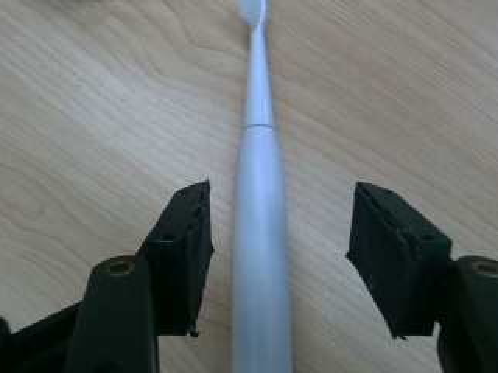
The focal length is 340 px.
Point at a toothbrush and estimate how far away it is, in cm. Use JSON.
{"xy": [262, 291], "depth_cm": 12.9}
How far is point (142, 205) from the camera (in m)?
0.17
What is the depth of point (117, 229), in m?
0.16
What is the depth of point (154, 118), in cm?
17.6
